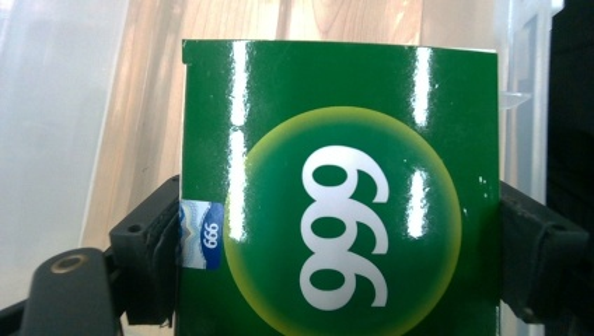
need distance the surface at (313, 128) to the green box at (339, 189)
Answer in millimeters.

about 16mm

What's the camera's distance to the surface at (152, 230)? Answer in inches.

about 2.6in

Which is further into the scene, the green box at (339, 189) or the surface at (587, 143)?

the surface at (587, 143)

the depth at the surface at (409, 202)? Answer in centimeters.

about 7.2cm

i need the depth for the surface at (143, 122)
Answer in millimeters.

about 205mm

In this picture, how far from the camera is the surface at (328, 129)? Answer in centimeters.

about 7.2cm

